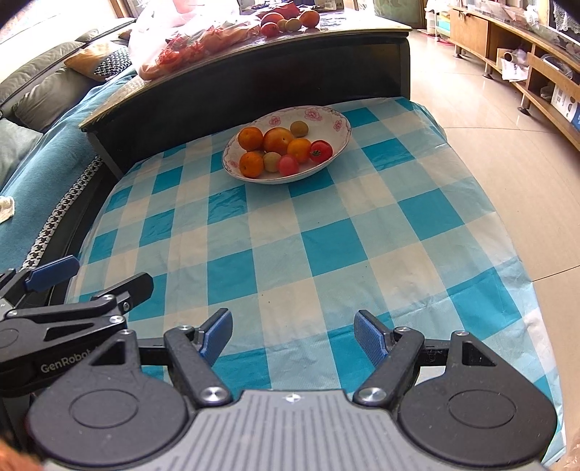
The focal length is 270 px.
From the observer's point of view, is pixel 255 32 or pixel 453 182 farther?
pixel 255 32

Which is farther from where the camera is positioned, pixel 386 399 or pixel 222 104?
pixel 222 104

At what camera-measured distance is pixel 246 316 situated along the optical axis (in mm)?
250

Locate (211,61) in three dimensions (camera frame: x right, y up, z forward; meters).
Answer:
(-0.127, 0.299, 0.332)

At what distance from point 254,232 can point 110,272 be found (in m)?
0.222

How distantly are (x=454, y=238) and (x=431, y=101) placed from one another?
974 millimetres

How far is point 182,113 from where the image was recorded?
1.372ft

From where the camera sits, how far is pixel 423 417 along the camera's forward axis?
0.148ft

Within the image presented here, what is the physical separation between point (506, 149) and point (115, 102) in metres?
1.094

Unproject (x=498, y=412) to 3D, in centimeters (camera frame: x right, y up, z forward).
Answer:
(4.7, -3.7, 3.9)

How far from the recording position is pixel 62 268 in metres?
0.166

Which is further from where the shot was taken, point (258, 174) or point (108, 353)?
point (258, 174)

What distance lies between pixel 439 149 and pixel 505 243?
157 millimetres

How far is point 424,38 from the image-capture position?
5.009 feet

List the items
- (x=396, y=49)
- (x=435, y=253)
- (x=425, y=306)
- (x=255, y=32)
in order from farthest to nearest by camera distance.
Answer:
(x=255, y=32), (x=396, y=49), (x=435, y=253), (x=425, y=306)

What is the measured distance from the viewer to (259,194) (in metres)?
0.342

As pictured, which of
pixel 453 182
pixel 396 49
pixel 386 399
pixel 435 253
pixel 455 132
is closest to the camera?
pixel 386 399

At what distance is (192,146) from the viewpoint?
459 millimetres

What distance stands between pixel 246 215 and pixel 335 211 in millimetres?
109

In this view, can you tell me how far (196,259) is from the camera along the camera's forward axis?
304 millimetres

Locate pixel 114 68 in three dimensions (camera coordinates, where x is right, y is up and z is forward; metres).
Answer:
(-0.924, 0.950, 0.921)

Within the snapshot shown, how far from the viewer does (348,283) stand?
0.243 meters

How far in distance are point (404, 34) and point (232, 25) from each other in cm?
30.2
